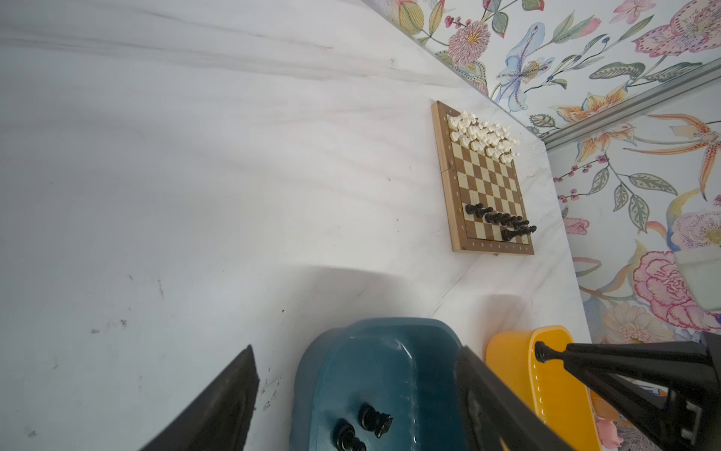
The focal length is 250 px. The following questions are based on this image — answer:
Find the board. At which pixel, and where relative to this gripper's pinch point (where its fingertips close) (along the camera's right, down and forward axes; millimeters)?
(447, 175), offset (143, -115, 305)

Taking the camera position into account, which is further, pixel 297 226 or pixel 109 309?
pixel 297 226

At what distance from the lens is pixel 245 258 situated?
21.6cm

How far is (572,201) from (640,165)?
15.3cm

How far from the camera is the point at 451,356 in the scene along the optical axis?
248 mm

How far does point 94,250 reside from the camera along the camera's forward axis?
0.17 m

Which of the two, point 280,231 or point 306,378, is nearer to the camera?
point 306,378

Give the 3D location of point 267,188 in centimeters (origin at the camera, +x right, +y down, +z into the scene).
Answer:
(-8.6, -2.7, 24.1)

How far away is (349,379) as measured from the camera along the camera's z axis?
0.24 metres

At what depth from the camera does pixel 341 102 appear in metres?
0.32

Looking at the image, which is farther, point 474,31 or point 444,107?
point 474,31

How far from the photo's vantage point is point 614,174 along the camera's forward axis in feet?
2.20

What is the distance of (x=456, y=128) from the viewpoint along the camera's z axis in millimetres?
442

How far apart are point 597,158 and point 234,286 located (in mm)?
940

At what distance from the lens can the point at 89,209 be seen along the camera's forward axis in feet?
0.55

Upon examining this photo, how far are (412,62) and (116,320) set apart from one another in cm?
49.3

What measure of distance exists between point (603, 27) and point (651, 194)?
0.39 meters

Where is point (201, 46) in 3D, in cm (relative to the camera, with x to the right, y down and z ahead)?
(-14.7, -15.3, 23.8)
